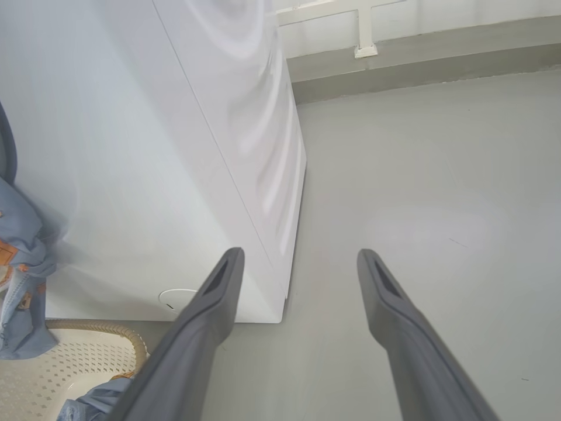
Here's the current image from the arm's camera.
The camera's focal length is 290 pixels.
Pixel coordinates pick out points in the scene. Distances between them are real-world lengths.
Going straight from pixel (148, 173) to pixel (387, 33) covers one hundred thirteen centimetres.
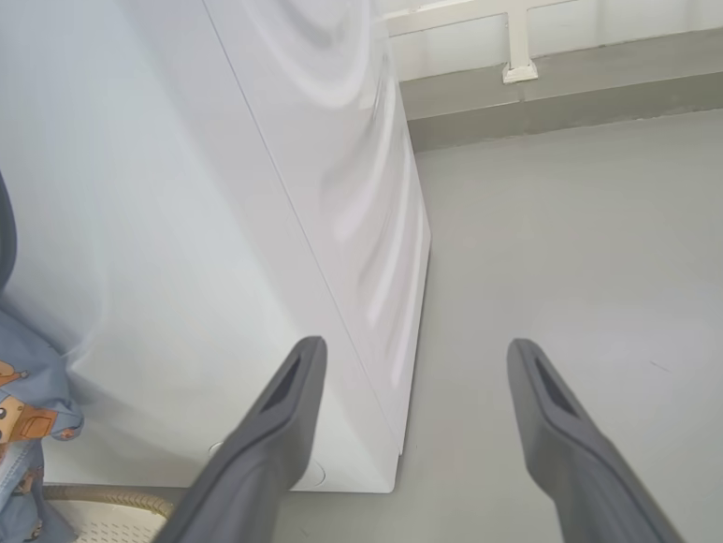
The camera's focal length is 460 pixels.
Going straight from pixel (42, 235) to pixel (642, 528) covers thirty-four centimetres.
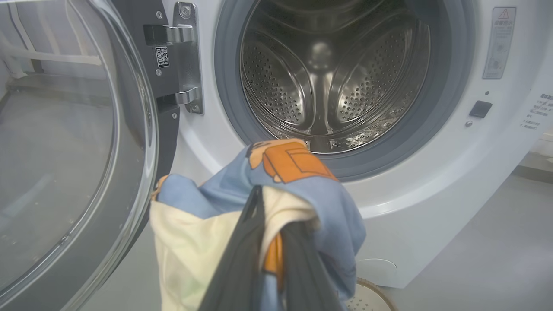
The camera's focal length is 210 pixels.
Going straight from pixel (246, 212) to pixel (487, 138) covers thirty-eight centimetres.
